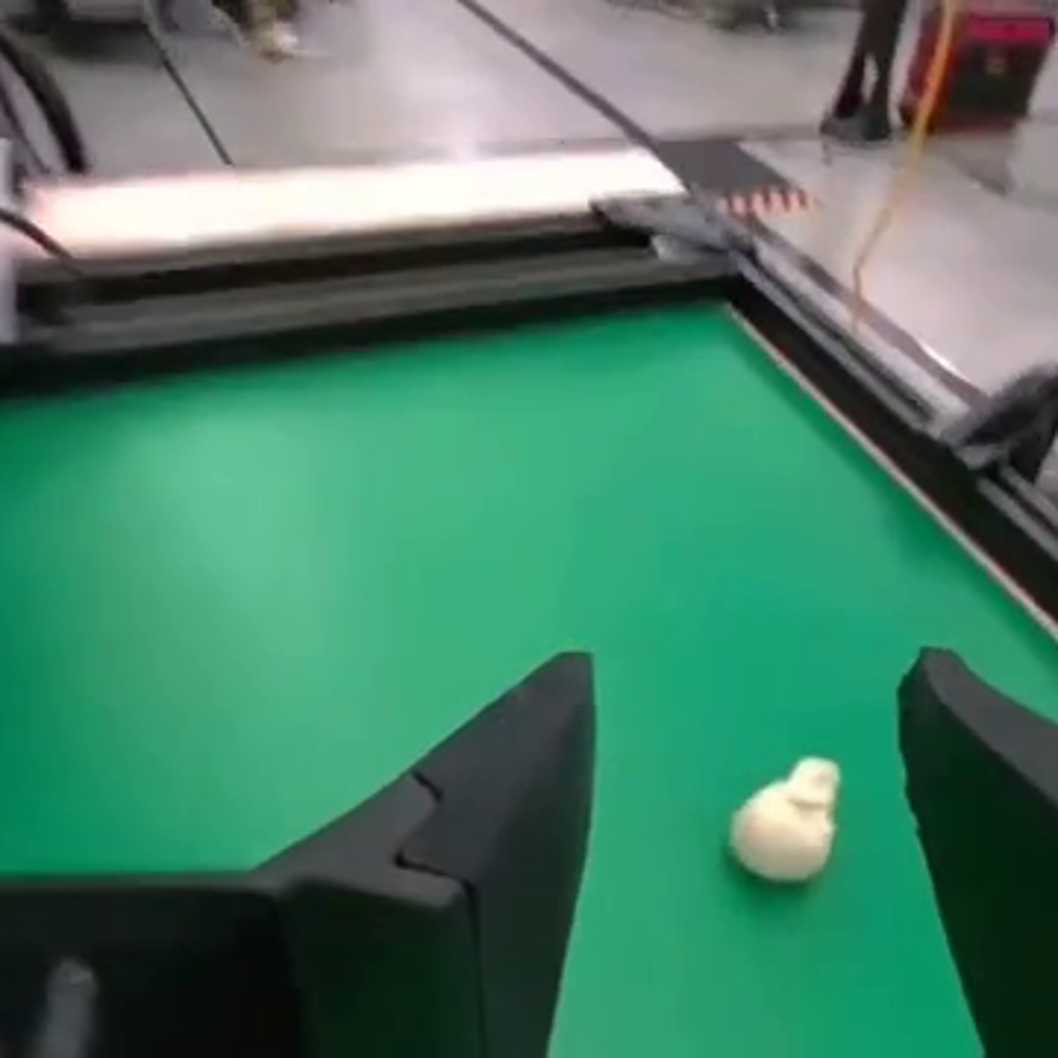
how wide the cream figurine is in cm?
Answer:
around 2.5 cm
